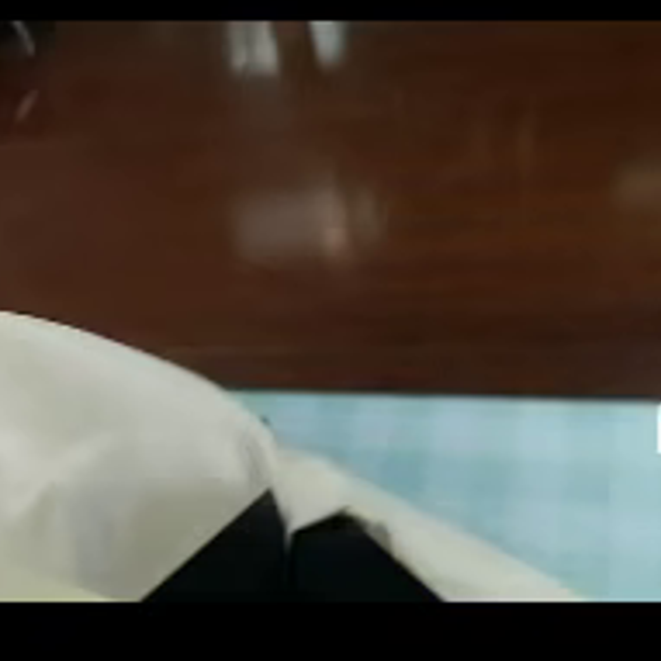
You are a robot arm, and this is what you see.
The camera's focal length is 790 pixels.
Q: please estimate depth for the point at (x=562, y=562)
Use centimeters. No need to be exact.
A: 64 centimeters
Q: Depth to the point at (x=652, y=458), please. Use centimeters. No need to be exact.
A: 66 centimeters
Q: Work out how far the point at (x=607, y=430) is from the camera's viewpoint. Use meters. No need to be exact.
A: 0.68 meters
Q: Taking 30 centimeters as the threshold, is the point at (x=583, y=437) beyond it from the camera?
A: Yes
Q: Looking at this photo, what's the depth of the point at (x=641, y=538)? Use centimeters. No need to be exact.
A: 63 centimeters
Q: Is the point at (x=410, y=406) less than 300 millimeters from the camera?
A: No
